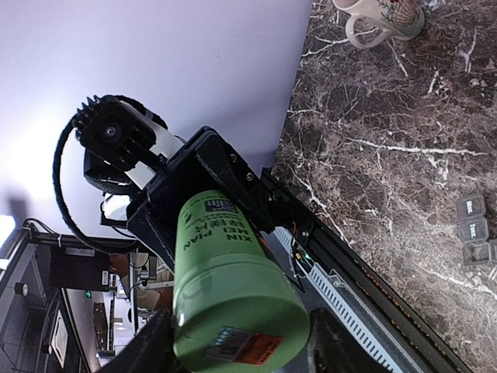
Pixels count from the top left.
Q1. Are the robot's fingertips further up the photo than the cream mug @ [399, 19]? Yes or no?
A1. No.

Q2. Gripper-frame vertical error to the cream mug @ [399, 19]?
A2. 187mm up.

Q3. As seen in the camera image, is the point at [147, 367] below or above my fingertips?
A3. Below.

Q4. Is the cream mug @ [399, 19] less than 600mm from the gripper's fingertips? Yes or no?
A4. Yes.

